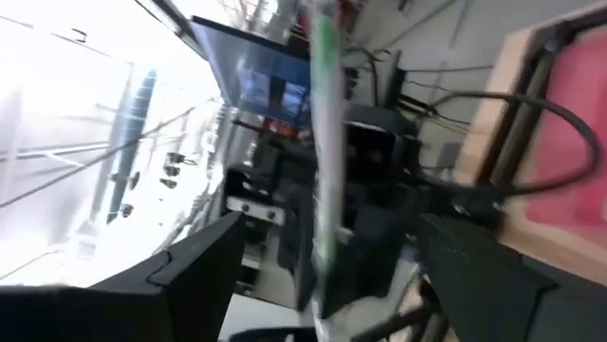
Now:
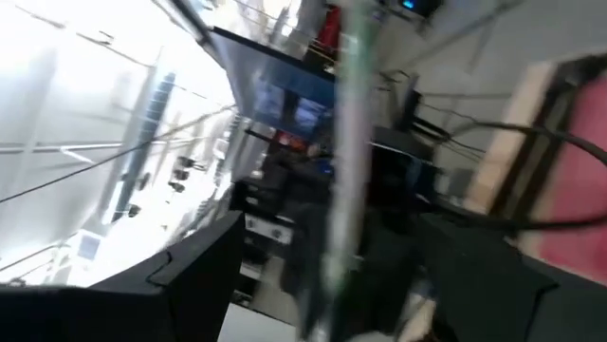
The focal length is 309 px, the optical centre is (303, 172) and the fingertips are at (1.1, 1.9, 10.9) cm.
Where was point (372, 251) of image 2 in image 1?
[359, 227]
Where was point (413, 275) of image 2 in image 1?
[403, 244]
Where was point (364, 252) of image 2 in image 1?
[352, 226]
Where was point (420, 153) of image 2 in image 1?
[403, 129]
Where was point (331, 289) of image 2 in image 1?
[321, 267]
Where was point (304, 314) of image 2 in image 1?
[298, 289]
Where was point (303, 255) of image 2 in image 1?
[295, 235]
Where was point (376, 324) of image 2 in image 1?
[366, 291]
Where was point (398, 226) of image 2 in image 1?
[386, 200]
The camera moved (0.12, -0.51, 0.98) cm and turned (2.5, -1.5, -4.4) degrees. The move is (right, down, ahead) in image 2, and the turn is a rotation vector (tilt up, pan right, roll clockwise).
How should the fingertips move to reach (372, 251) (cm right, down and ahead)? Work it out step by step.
Same point in image 1: (359, 227)
Lens distortion: small
Without the rotation = (359, 227) rotated by (-2.5, 1.5, 4.4) degrees = (363, 246)
Disparity in x = 363 - 372 = -9 px, too small to triangulate
Depth ≈ 15.9 cm
Right of the camera = (x - centre x) * depth / focal length = (372 - 303) * 15.9 / 309 = 3.6 cm
Down from the camera = (y - centre y) * depth / focal length = (251 - 172) * 15.9 / 309 = 4.1 cm
From the fingertips = (right, down, depth) - fingertips = (3.6, 4.1, 15.9) - (1.1, 1.9, 10.9) = (2.5, 2.2, 5.0) cm
Between the fingers? no
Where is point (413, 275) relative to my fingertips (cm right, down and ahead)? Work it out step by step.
Same point in image 1: (403, 244)
Lens distortion: small
Without the rotation = (403, 244) rotated by (-2.5, 1.5, 4.4) degrees = (407, 267)
Disparity in y = 267 - 275 = -8 px, too small to triangulate
Depth ≈ 16.7 cm
Right of the camera = (x - centre x) * depth / focal length = (413 - 303) * 16.7 / 309 = 5.9 cm
Down from the camera = (y - centre y) * depth / focal length = (275 - 172) * 16.7 / 309 = 5.6 cm
From the fingertips = (right, down, depth) - fingertips = (5.9, 5.6, 16.7) - (1.1, 1.9, 10.9) = (4.8, 3.7, 5.8) cm
Between the fingers? no
